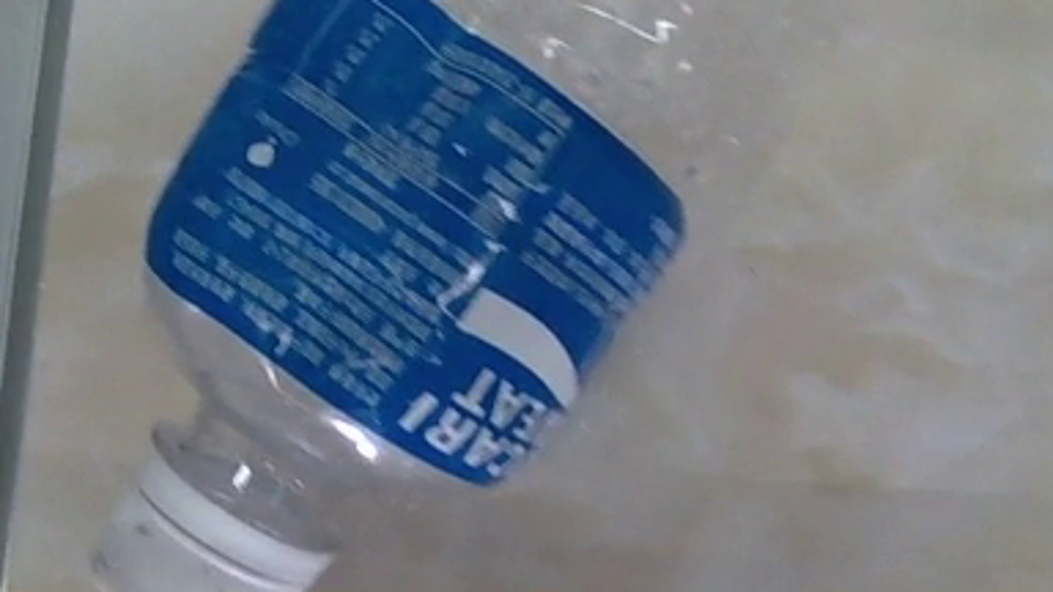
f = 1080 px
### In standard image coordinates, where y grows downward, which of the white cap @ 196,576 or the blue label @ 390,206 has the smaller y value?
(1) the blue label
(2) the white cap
(1)

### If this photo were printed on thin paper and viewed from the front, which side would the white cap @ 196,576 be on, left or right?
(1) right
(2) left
(2)

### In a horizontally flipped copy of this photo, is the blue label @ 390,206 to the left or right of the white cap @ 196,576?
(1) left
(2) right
(1)

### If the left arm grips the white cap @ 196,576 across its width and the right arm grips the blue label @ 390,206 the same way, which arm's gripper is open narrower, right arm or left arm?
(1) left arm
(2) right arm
(1)

